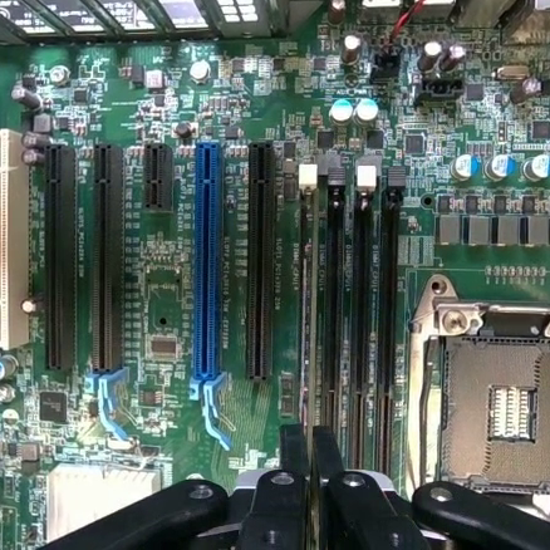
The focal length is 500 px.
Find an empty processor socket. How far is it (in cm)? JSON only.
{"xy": [514, 412], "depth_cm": 18.6}
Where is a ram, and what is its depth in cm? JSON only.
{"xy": [309, 324], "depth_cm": 19.1}
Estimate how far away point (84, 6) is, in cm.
17.3
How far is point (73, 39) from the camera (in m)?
0.198
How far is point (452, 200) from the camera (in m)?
0.187
